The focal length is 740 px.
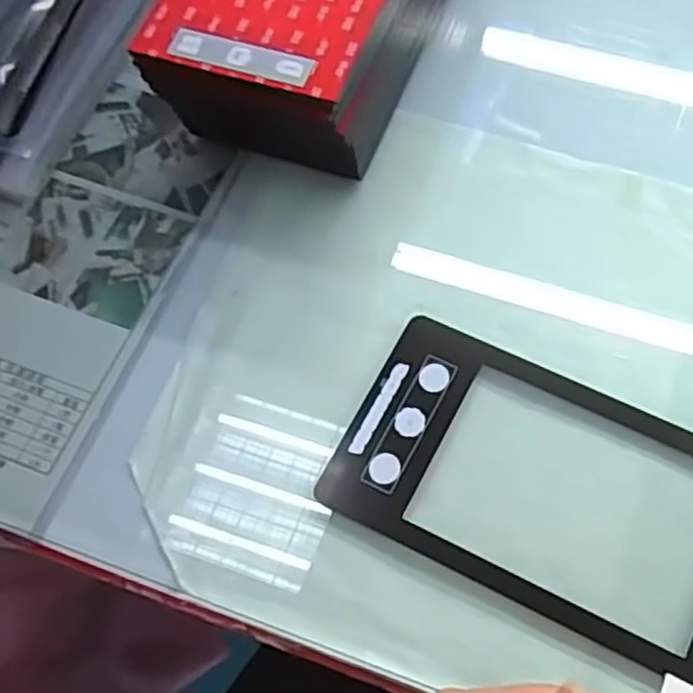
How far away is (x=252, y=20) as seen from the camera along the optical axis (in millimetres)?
360

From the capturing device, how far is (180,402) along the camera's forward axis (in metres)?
0.375

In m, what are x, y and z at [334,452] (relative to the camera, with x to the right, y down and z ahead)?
(-0.003, 0.049, 0.343)

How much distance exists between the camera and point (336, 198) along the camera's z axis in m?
0.405

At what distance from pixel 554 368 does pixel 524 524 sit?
0.075 meters

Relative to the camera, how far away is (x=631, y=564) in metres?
0.298

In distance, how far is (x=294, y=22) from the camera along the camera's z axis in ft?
1.160

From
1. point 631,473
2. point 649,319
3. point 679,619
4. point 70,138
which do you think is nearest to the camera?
point 679,619

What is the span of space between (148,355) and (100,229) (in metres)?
0.083

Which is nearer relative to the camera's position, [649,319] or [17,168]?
[649,319]

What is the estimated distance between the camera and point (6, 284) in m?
0.423

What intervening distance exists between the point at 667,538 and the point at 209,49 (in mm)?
296

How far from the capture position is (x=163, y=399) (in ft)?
1.239

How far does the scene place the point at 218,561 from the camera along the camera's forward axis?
339 millimetres

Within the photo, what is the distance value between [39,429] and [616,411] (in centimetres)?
27.2

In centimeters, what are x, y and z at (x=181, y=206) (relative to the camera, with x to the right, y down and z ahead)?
(-8.3, -7.3, 42.2)

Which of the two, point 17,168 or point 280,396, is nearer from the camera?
point 280,396

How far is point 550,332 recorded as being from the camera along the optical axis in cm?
35.1

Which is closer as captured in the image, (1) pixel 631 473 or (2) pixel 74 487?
(1) pixel 631 473

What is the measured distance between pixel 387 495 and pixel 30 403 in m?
0.179

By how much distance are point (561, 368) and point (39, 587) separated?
44.8 centimetres

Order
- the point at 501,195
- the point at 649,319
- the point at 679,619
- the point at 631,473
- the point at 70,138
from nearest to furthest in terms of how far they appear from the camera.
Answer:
the point at 679,619, the point at 631,473, the point at 649,319, the point at 501,195, the point at 70,138

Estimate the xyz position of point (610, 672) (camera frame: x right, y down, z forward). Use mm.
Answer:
(107, 132, 282)
